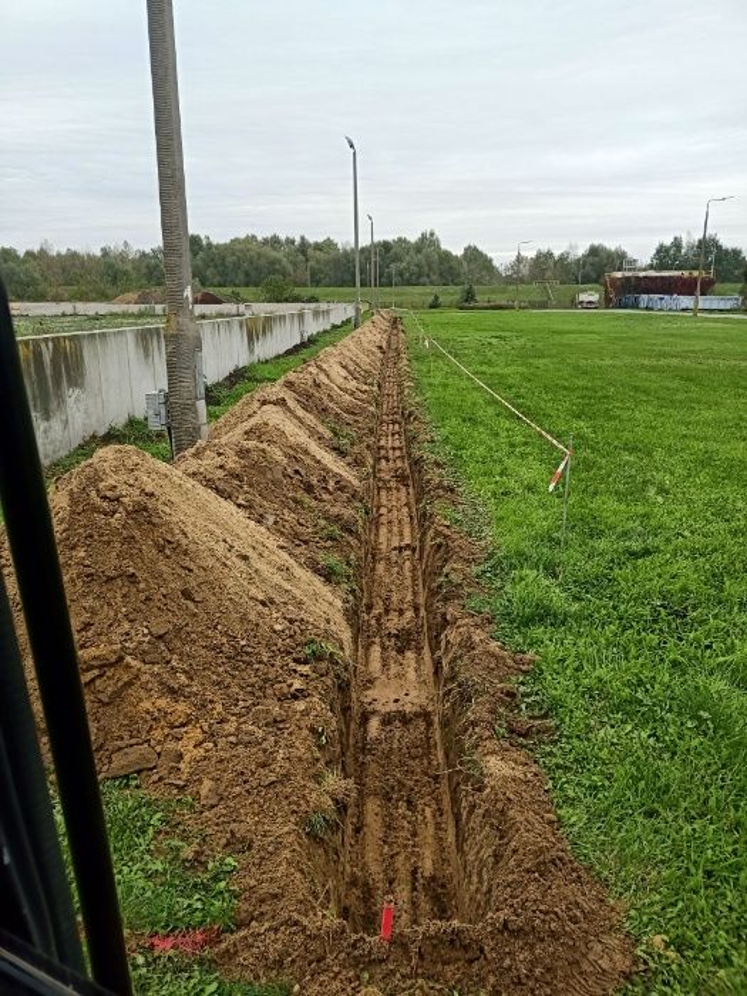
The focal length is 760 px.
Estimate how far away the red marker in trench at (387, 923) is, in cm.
386.9
